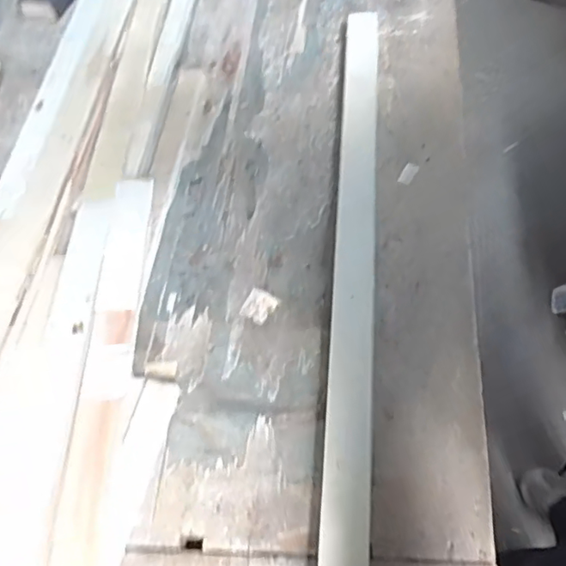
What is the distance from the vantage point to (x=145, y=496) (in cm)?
63.0

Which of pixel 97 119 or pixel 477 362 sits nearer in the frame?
pixel 477 362

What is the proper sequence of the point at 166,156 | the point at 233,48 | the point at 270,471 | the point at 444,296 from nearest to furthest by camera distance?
the point at 270,471
the point at 444,296
the point at 166,156
the point at 233,48

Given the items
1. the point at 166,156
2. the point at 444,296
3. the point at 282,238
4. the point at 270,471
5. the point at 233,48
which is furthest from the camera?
the point at 233,48

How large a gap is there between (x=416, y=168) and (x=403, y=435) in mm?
400

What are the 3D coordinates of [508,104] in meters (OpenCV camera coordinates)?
(0.736, -0.582, 1.740)

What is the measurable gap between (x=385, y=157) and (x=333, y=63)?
0.234 m

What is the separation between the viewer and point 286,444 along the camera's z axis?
639mm

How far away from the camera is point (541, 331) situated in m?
1.322

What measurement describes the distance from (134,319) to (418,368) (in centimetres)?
35.3

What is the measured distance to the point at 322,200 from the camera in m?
0.816

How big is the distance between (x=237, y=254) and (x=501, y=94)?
137.8 cm

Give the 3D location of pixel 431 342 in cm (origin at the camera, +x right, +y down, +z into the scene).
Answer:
(18.4, 7.3, 67.1)

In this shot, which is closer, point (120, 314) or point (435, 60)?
point (120, 314)

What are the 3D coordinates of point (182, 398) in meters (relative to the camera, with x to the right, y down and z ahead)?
(-0.115, 0.137, 0.680)

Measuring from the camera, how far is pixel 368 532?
0.556m

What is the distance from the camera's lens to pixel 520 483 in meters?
1.113

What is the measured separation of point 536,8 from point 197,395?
2063 millimetres

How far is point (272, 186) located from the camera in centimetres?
83.0

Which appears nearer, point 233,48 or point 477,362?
point 477,362

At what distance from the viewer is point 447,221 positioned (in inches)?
29.99

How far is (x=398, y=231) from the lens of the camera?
0.762m

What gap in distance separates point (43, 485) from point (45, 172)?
46.3 cm
